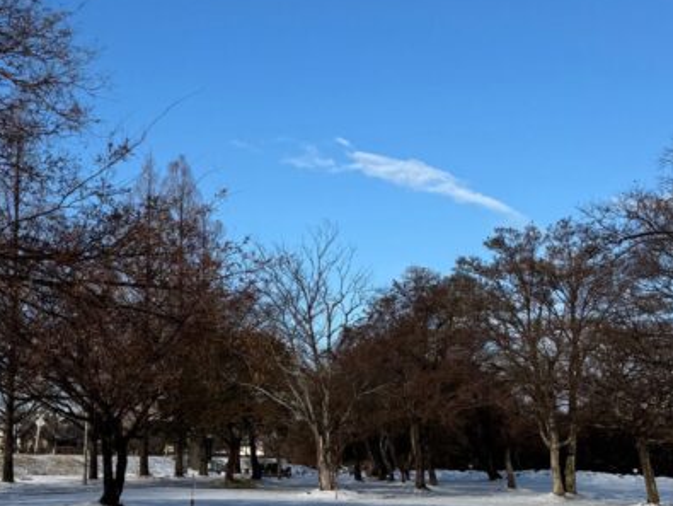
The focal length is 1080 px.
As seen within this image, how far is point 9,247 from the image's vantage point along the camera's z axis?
1262cm

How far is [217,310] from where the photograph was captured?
1724 cm

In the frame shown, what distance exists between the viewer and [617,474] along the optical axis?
2761 inches

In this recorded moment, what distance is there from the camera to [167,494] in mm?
31215

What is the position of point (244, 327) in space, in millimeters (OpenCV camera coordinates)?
(-2136, 1732, 24851)

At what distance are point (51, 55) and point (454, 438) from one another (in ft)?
156

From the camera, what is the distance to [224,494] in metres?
32.3

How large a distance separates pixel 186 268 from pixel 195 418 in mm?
23866

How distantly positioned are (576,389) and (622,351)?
973 cm

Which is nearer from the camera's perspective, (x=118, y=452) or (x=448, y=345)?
(x=118, y=452)

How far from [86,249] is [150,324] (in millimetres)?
5529

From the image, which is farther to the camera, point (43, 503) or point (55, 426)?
point (55, 426)

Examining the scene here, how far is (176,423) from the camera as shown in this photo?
38962 millimetres

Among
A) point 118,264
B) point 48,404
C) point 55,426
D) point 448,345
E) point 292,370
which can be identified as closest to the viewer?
point 118,264

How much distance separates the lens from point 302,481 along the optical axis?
5869 cm

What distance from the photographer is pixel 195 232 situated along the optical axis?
677 inches

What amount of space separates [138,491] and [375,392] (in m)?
12.3

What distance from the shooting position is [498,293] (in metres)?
43.3

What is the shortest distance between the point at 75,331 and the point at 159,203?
6.81 feet

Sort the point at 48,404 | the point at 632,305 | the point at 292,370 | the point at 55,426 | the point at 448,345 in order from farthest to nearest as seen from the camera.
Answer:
the point at 55,426 → the point at 448,345 → the point at 292,370 → the point at 632,305 → the point at 48,404

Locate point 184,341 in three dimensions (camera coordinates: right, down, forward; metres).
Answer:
(-2.76, 1.61, 19.49)

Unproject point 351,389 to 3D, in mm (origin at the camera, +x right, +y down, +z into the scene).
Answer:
(560, 5213, 41527)
